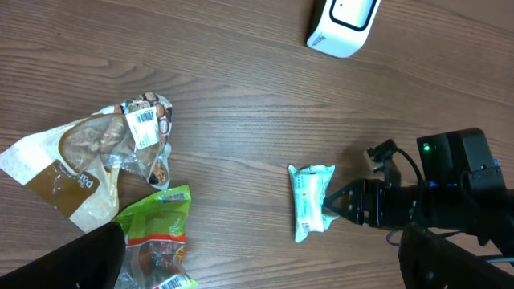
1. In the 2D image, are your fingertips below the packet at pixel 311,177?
yes
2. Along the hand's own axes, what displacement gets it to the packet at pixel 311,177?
right 9.2 cm / down 17.7 cm / forward 31.0 cm
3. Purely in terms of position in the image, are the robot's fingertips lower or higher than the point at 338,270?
higher
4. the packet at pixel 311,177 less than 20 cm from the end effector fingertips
no
